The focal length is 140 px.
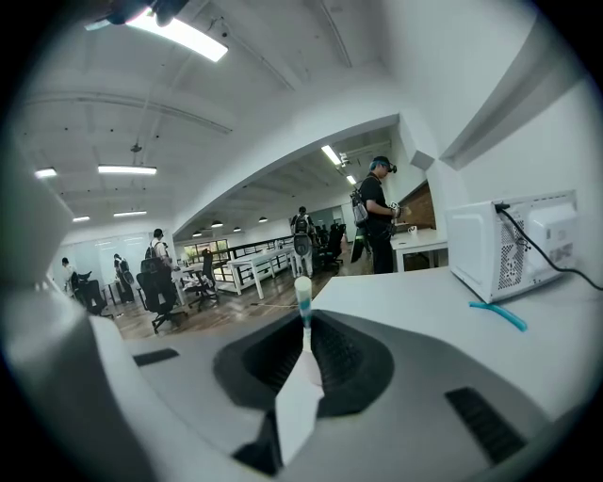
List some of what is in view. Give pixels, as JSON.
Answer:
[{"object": "straw", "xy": [303, 300]}]

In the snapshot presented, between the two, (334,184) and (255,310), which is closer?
(255,310)

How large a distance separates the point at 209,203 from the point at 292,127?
2472mm

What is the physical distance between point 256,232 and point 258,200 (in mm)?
1091

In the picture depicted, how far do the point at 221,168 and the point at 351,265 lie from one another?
373.5 centimetres

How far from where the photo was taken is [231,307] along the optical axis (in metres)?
2.146

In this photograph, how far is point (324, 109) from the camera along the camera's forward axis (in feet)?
4.784

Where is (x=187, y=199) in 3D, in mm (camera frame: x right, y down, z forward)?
(-3555, -1260, 3518)

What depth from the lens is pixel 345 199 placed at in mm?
4700

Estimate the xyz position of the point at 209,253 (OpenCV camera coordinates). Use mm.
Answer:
(-1931, 269, 2561)

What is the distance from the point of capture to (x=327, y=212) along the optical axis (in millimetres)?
4913

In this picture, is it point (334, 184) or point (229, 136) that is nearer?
point (229, 136)

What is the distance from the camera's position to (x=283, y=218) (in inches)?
175.35

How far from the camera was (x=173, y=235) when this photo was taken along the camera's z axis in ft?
14.626

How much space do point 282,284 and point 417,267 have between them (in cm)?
266.4

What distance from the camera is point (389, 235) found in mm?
1344

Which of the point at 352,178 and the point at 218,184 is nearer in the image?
the point at 218,184

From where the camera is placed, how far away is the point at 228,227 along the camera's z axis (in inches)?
169.81
